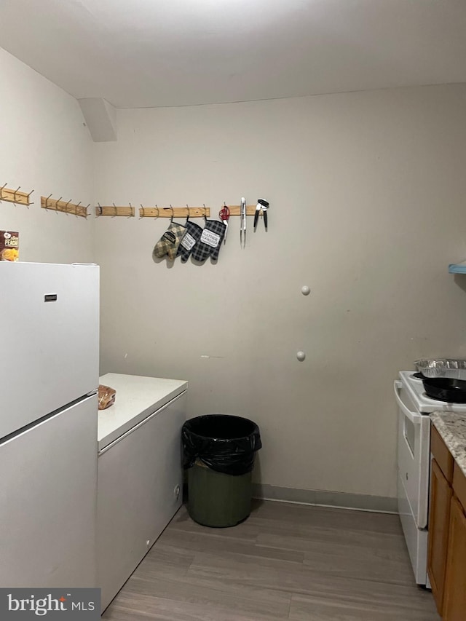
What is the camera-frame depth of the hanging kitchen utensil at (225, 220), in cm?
288.3
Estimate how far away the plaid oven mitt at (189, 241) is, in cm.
294.3
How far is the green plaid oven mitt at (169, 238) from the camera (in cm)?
296.1
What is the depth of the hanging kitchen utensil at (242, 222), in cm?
287.3
